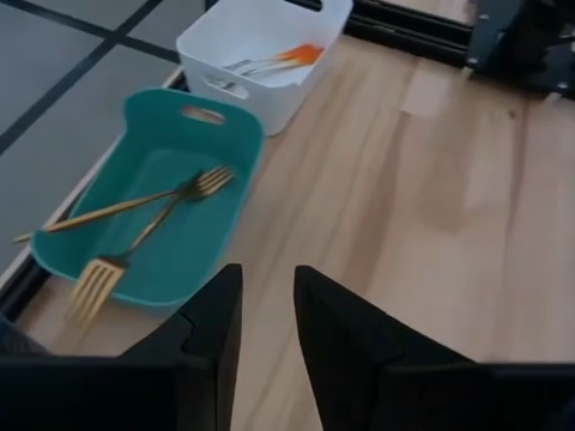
**Question:** In OpenGL-style texture coordinates with v = 0 at the bottom of the image, which has the smaller v, the tan-handled utensil @ (x=201, y=178) or the gold fork @ (x=106, y=269)?
**Answer:** The gold fork.

**Question:** Which side of the gold fork @ (x=106, y=269), right or left, should a spoon go if it must sit between the gold fork @ (x=106, y=269) and the tan-handled utensil @ (x=201, y=178) in the picture?
**Answer:** Right.

**Question:** If grasping right here misses the tan-handled utensil @ (x=201, y=178), should the retry be further to the right or left in the camera view?
**Answer:** Left.

